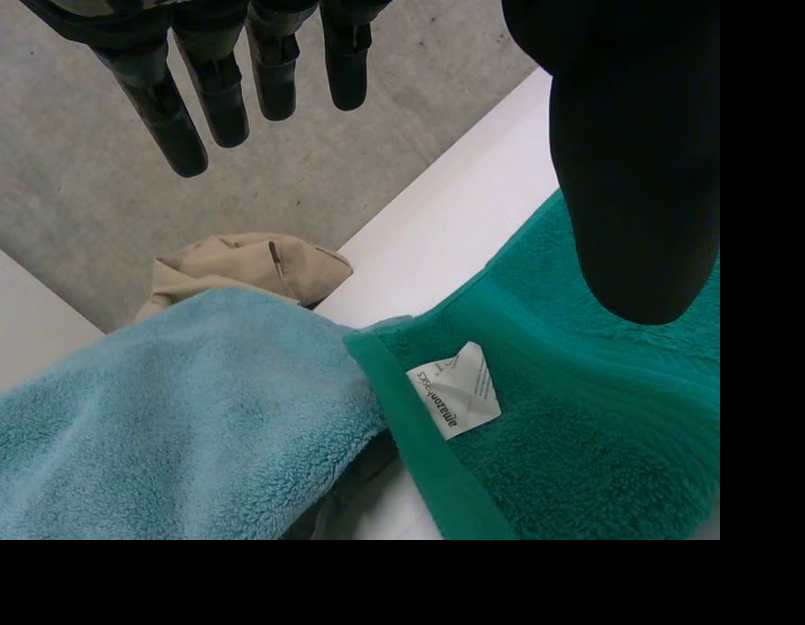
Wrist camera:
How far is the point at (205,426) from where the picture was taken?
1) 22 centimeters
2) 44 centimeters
1)
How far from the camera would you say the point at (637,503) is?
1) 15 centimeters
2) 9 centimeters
1)
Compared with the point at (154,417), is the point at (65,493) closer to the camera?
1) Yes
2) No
1)
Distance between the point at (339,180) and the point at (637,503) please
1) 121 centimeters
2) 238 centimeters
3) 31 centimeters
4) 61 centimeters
4)
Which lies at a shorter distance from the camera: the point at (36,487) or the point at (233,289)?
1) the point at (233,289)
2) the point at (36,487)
2)
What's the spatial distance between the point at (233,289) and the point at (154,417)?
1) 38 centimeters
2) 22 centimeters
2)
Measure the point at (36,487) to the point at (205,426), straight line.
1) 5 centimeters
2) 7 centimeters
2)
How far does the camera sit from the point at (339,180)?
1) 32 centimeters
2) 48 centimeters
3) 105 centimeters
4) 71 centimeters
4)
